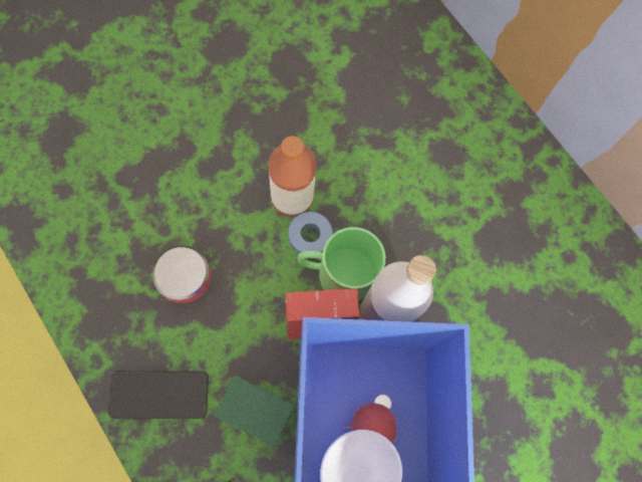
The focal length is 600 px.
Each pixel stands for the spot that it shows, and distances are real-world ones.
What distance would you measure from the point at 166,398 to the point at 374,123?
0.56m

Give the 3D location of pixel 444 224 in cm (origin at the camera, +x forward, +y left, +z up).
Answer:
(99.9, -20.5, 2.7)

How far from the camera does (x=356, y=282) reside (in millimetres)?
960

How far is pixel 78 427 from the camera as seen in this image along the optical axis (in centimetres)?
150.3

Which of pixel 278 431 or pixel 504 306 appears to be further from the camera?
pixel 504 306

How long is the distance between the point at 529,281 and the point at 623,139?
259 millimetres

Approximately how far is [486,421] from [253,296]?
1.320 feet

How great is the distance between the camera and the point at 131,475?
86.7cm

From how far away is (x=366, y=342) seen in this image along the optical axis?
887 mm

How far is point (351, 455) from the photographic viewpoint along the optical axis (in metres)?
0.83

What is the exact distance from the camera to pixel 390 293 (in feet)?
2.43

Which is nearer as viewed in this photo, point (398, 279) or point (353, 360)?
point (398, 279)

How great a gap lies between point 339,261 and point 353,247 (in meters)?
0.03

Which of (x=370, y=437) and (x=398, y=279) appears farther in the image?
(x=370, y=437)

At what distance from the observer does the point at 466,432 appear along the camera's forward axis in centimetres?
69.7

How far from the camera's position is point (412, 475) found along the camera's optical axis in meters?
0.88

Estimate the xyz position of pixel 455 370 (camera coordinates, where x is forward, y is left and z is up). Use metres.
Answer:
(0.757, -0.169, -0.162)
